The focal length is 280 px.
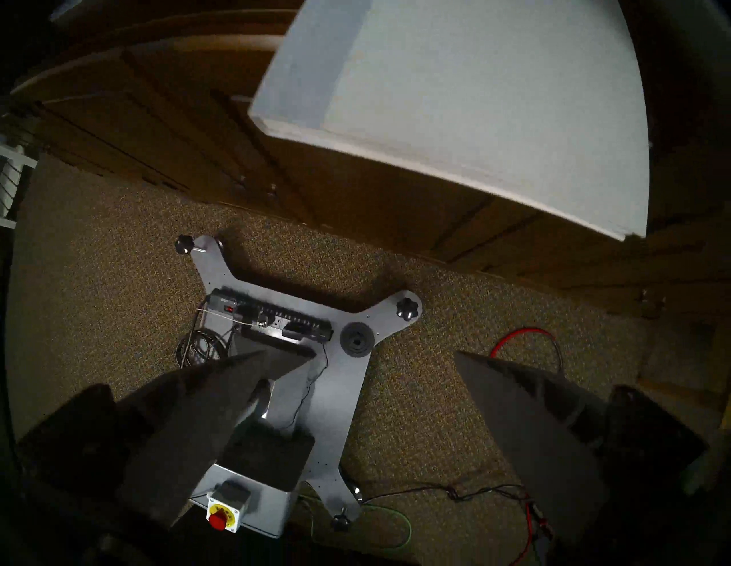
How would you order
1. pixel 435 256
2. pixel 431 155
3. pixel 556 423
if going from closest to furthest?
pixel 556 423 → pixel 431 155 → pixel 435 256

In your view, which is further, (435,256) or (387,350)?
(387,350)

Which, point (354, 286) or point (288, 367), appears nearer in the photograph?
point (288, 367)

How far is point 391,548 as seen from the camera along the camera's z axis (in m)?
0.84

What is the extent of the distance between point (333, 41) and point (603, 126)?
0.14 m

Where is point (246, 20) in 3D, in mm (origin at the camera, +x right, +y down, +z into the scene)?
(-78, -178, 155)

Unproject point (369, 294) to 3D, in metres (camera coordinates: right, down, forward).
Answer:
(0.029, 0.044, 0.900)

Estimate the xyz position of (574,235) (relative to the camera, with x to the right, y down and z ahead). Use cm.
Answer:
(26.5, -5.6, 31.4)

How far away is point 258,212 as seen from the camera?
2.641 feet

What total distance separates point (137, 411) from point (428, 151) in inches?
5.09

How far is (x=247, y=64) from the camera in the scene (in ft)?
0.60

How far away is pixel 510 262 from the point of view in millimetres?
557

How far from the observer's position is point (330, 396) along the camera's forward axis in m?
0.80

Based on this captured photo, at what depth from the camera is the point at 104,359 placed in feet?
3.17

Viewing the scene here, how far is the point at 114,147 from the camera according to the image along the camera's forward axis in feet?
1.60

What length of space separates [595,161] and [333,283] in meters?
0.83

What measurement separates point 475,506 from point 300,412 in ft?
2.27

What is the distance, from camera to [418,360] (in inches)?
34.50

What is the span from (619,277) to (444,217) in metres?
0.33

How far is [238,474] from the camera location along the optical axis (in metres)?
0.56

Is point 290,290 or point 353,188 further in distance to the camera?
point 290,290

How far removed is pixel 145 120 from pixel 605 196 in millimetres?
491

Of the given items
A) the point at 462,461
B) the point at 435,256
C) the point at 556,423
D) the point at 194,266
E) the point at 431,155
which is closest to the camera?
the point at 556,423
